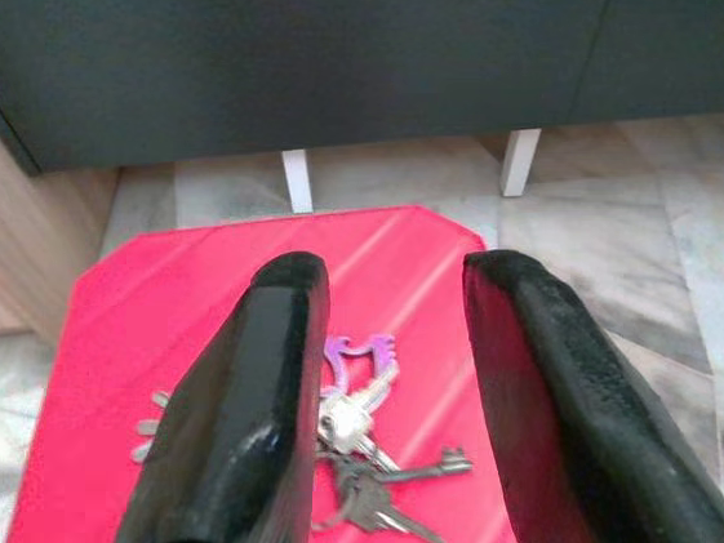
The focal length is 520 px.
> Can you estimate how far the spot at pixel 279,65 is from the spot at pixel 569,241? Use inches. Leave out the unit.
22.6
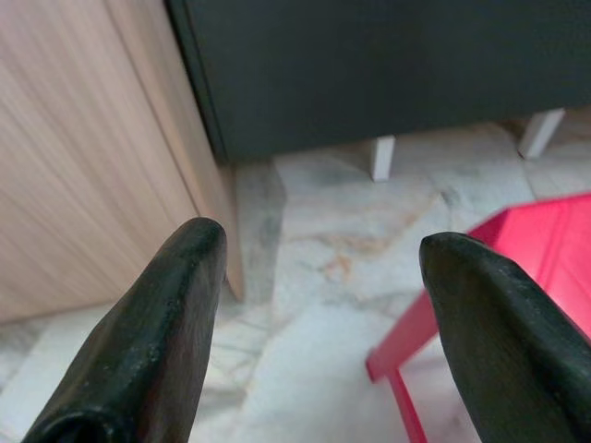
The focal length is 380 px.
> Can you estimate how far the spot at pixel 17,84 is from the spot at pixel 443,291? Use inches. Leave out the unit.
16.5
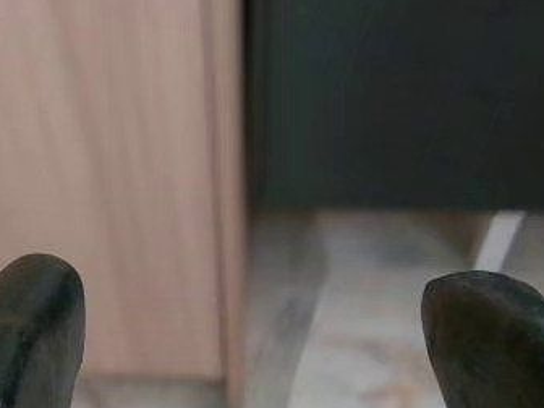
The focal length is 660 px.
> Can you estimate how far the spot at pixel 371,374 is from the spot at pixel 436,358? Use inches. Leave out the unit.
32.6
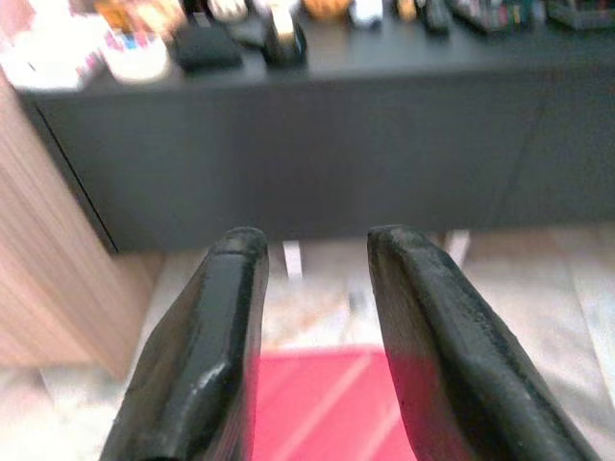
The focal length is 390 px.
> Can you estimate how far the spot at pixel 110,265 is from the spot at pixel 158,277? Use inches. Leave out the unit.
9.0
